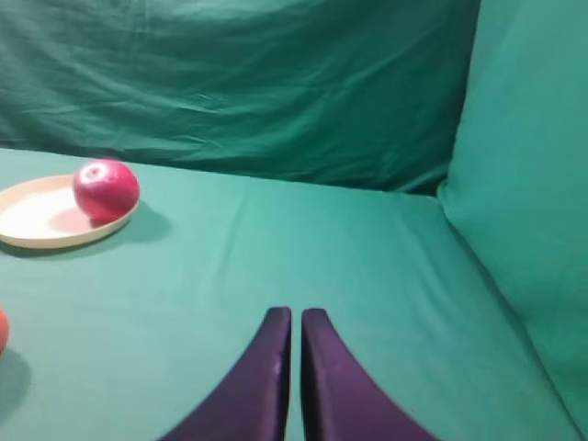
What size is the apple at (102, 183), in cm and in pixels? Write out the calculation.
Real size ≈ 7.7 cm
Edges: (91, 162), (121, 216)
Apparent size = √((121 − 91)² + (216 − 162)²) = 62 px
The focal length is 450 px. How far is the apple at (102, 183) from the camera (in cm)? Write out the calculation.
Depth = focal length × real size / apparent size = 450 × 7.7 / 62 = 55.9 cm
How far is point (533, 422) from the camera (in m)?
0.374
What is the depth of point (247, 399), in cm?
7.6
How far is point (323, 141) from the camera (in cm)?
75.9
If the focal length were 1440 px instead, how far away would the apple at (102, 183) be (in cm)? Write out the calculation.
Depth = focal length × real size / apparent size = 1440 × 7.7 / 62 = 178.8 cm
